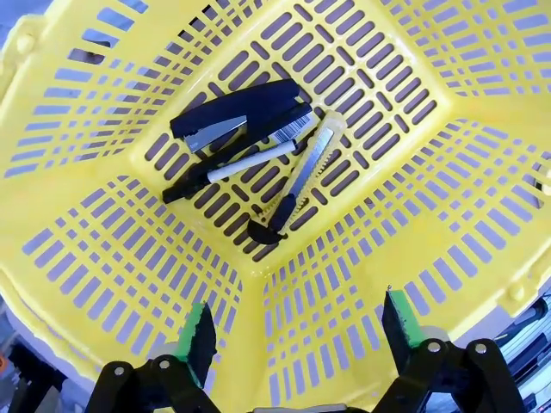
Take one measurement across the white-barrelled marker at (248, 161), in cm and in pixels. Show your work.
Physical size ≈ 8.4 cm
Edges: (207, 178), (295, 143)
Apparent size = sqrt((295 - 207)^2 + (178 - 143)^2) = 95 px
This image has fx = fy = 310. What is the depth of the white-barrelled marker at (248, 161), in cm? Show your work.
Distance from the camera = focal length * physical size / apparent size = 310 * 8.4 / 95 = 27.4 cm
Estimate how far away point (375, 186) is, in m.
0.28
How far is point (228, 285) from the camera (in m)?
0.29
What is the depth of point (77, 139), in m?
0.18
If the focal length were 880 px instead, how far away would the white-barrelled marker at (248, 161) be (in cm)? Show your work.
Distance from the camera = focal length * physical size / apparent size = 880 * 8.4 / 95 = 77.8 cm
